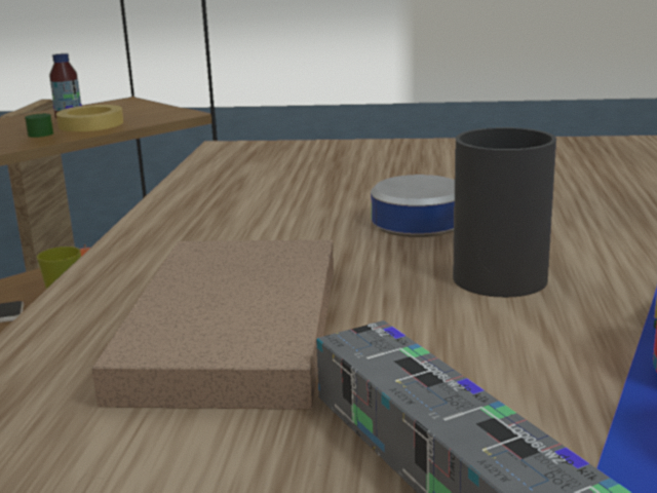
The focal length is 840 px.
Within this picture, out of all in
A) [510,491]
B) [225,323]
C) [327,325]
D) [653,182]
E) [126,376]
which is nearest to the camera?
[510,491]

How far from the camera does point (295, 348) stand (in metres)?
0.484

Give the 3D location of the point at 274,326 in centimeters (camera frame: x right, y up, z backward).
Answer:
(-3.3, -4.9, -51.3)

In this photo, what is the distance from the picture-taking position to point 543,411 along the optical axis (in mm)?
463

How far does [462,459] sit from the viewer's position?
1.159 feet

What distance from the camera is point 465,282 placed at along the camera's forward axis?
24.35 inches

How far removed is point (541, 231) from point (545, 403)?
16.3cm

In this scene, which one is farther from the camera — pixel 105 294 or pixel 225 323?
pixel 105 294

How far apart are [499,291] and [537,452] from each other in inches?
10.12

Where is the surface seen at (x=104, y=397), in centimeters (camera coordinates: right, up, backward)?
(-12.9, -8.7, -47.7)

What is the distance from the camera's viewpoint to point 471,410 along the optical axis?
38.9 centimetres

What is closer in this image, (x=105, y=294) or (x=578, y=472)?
(x=578, y=472)

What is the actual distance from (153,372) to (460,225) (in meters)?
0.255

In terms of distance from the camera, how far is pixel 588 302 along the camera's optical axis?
1.948 ft

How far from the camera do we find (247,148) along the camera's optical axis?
1.066 meters

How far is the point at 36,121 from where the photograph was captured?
135.5 centimetres

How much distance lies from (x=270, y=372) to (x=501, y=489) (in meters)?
0.167
